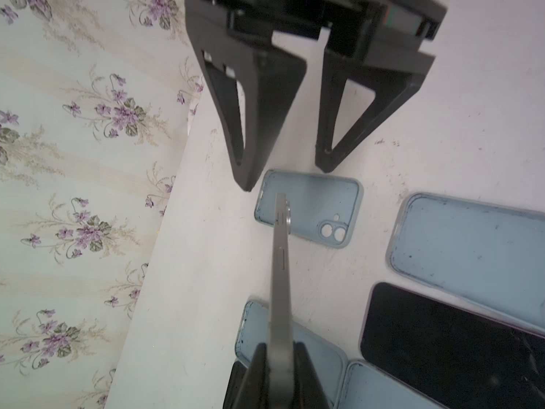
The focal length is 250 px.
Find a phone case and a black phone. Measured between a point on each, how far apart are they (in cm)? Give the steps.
Phone case: pixel (324, 198), depth ≈ 29.8 cm
Black phone: pixel (528, 386), depth ≈ 16.5 cm
Offset across the image ≈ 17.2 cm
Depth offset = 29.8 - 16.5 = 13.3 cm
Straight-line distance = √(offset across the image² + depth offset²) = √(17.2² + 13.3²) = 21.7 cm
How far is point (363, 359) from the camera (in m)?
0.24
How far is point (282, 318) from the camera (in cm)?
8.3
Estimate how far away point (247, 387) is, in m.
0.07
